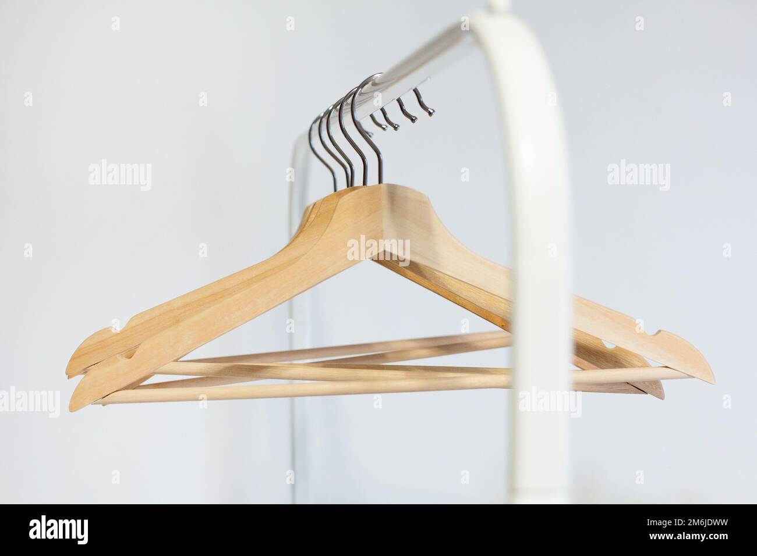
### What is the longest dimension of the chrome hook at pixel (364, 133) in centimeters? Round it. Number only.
7

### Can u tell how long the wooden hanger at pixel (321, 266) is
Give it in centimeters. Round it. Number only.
39

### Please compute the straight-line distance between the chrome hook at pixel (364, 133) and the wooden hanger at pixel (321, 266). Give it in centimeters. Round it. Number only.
14

